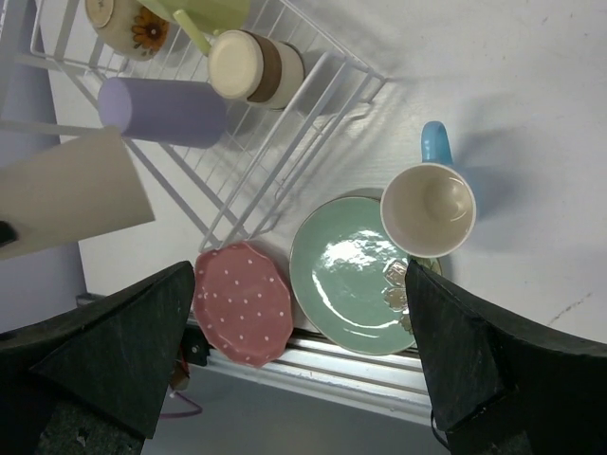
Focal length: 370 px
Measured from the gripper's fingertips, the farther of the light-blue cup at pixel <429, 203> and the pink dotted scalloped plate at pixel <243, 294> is the pink dotted scalloped plate.
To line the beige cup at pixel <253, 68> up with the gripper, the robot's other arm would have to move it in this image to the right.
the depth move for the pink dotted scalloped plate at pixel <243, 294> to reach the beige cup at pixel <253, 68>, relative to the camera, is closer
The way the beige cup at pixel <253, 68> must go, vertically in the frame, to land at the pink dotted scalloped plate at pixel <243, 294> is down.
